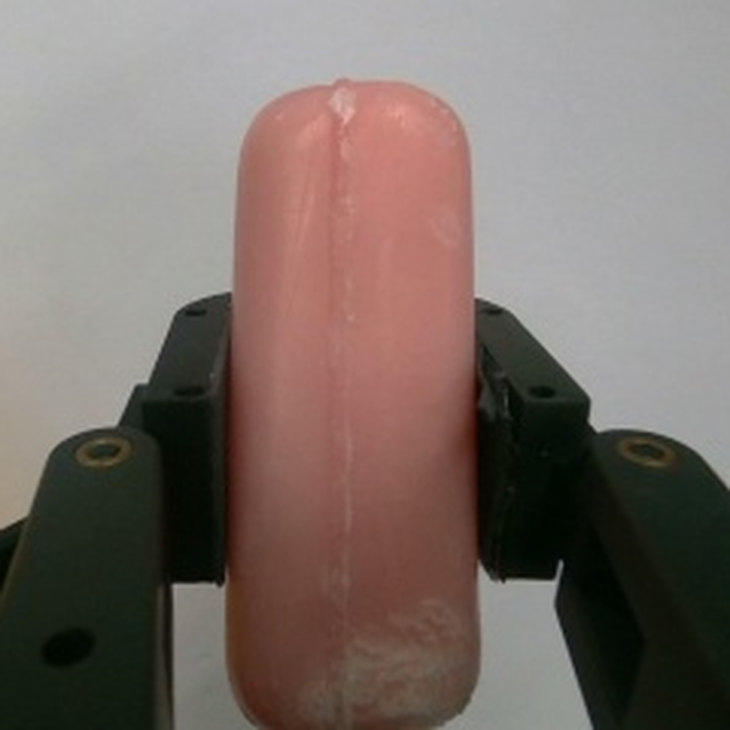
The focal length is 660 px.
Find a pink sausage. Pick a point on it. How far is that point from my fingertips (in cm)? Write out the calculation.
Where the fingertips would meet: pixel (324, 336), depth ≈ 10.8 cm
Pink sausage: pixel (351, 418), depth ≈ 7.9 cm
Ahead = object depth - fingertip depth = 7.9 - 10.8 = -2.9 cm
Right of the fingertips ≈ 0.2 cm
Down from the fingertips ≈ 1.1 cm
Straight-line distance = √(ahead² + right² + down²) = √((-2.9)² + 0.2² + 1.1²) = 3.1 cm
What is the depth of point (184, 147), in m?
0.234
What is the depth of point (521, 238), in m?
0.234
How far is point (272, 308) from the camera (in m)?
0.081
